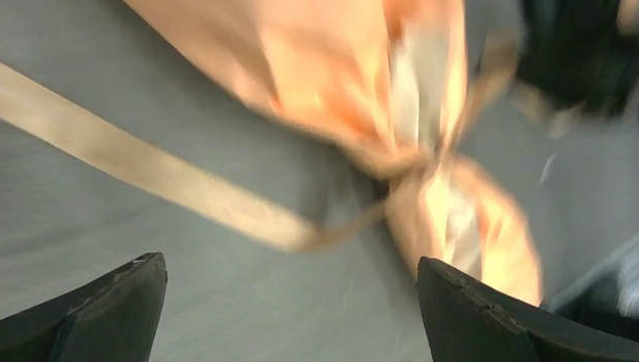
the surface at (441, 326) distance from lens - 124 millimeters
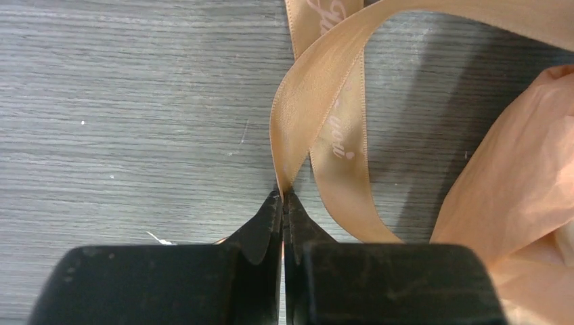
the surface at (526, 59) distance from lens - 109 millimeters
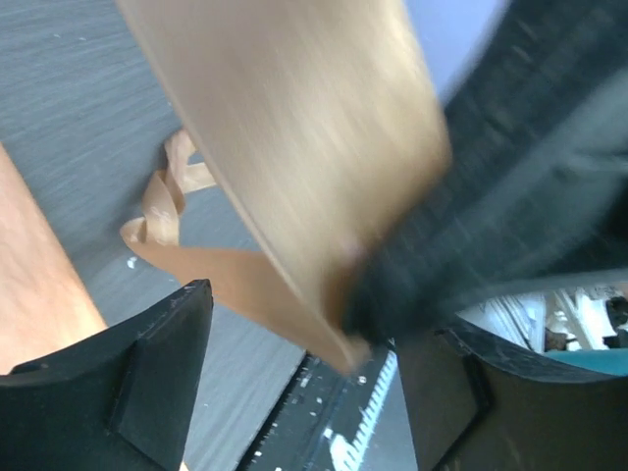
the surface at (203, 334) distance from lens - 140 millimeters
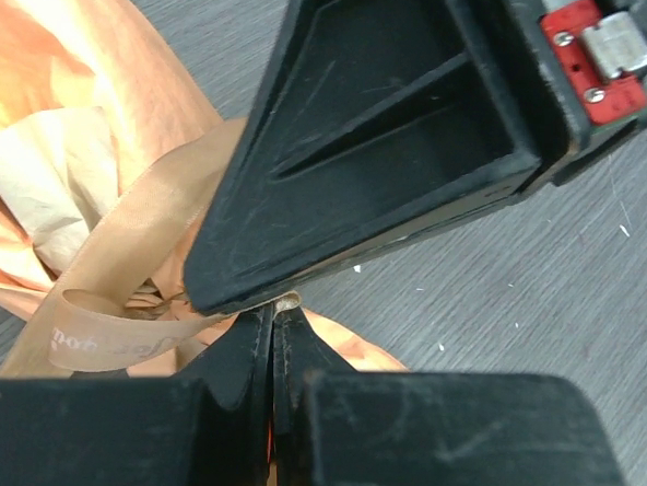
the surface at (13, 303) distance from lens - 160 millimeters
